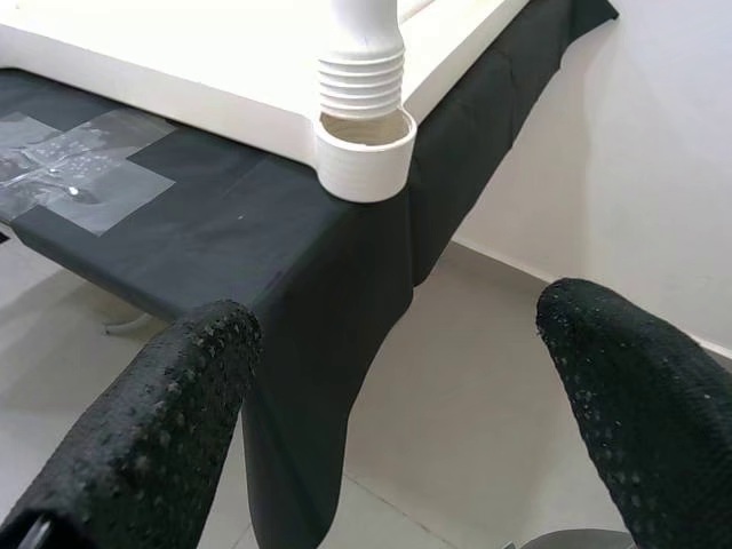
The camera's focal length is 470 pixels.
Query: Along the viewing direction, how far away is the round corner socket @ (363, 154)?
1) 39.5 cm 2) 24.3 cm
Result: 2
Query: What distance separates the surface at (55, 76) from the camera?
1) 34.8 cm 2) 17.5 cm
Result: 1
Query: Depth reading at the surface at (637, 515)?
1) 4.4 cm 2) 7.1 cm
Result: 2
